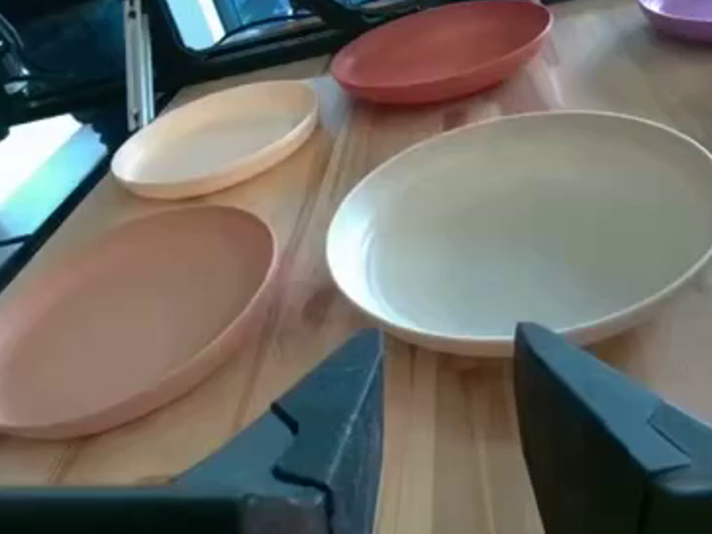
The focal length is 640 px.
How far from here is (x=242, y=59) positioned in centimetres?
73.4

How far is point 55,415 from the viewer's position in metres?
0.33

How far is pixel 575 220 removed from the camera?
1.130 ft

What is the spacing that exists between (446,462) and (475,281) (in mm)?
109

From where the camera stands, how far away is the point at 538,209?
1.195 ft

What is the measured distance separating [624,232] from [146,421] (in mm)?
259

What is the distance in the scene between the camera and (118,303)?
0.40 m

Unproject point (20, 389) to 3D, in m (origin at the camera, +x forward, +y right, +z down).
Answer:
(0.358, -0.183, 0.067)

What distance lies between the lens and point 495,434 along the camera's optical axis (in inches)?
9.89

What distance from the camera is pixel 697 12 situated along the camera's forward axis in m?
0.52

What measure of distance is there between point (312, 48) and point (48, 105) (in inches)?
13.87

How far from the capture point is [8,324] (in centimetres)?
40.4

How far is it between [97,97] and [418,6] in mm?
411

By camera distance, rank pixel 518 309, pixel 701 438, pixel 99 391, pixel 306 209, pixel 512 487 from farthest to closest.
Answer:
pixel 306 209 > pixel 99 391 > pixel 518 309 > pixel 512 487 > pixel 701 438

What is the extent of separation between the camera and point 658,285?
0.29 m

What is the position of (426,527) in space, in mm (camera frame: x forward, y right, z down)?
(229, 26, 93)

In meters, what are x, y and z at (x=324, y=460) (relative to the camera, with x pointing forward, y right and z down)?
(0.063, -0.003, 0.019)

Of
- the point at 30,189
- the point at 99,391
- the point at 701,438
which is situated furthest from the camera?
the point at 30,189

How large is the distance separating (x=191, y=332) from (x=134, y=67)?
44.9cm

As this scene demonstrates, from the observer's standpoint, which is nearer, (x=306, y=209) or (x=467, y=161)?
(x=467, y=161)

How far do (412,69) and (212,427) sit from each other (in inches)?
15.96

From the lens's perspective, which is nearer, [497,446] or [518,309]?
[497,446]

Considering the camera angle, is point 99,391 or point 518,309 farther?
point 99,391
